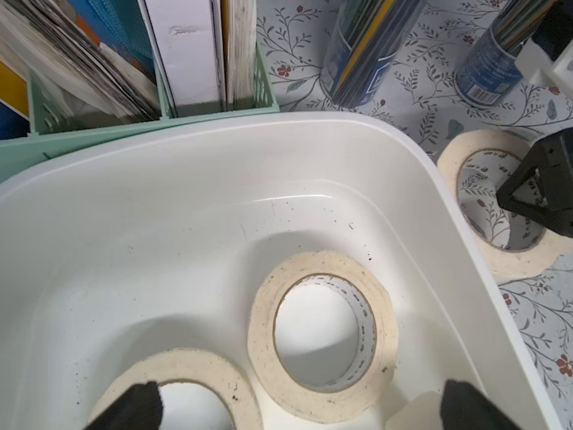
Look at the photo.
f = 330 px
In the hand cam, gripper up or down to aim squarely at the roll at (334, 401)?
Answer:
down
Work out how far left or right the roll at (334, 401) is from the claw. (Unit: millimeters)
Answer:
27 right
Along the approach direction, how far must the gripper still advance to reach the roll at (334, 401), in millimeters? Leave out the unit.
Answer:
88
